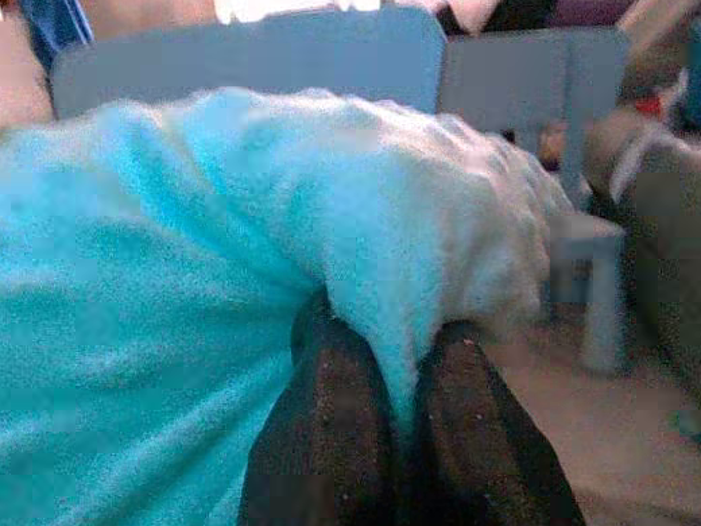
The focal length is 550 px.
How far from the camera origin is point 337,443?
0.061 meters

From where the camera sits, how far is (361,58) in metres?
0.427

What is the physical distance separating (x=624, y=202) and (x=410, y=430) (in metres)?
1.165

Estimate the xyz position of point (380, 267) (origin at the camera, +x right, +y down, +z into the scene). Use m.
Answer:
(0.004, 0.001, 0.077)

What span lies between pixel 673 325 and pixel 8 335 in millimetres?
985

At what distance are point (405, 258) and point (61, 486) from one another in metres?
0.067

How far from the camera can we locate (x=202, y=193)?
4.07 inches

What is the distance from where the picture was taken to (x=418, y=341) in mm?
74

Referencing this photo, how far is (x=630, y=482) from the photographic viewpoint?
828mm

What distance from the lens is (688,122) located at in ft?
3.375

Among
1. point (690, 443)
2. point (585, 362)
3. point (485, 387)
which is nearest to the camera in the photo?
point (485, 387)

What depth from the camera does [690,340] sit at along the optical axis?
0.835m

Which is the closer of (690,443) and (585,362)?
(690,443)

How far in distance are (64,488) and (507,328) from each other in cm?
7.9

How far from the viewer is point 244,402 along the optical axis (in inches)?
3.90

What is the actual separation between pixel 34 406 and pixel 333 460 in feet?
0.199

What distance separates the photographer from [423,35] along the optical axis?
41.2 centimetres

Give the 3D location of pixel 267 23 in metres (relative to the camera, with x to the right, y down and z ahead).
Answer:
(-0.067, -0.193, 0.445)

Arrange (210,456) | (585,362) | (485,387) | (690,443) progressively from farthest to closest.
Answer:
(585,362)
(690,443)
(210,456)
(485,387)

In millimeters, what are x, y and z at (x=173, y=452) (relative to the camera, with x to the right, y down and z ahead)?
(-30, 32, 91)

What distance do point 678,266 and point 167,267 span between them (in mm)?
908

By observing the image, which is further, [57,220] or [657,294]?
[657,294]
